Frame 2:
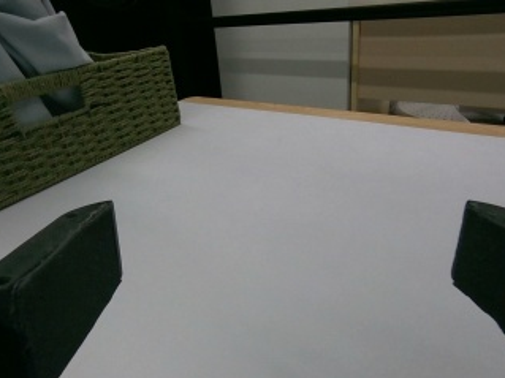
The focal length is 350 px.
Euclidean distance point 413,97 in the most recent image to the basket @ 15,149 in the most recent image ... 1.421 m
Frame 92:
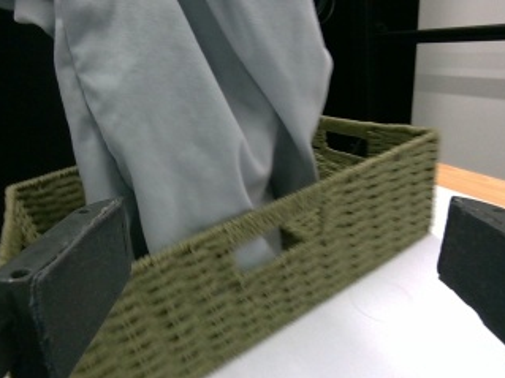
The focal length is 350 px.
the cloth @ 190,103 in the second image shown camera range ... 0.215 m
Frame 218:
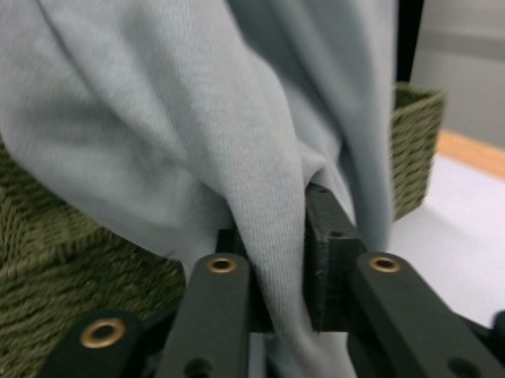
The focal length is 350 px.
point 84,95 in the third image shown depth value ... 0.090 m
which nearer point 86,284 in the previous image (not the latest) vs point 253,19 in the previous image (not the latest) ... Point 86,284 in the previous image (not the latest)
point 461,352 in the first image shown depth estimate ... 0.177 m
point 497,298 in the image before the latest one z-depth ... 0.076 m
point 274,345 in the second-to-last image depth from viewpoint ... 0.283 m
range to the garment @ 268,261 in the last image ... 0.079 m
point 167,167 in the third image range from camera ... 0.101 m
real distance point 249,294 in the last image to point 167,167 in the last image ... 0.051 m
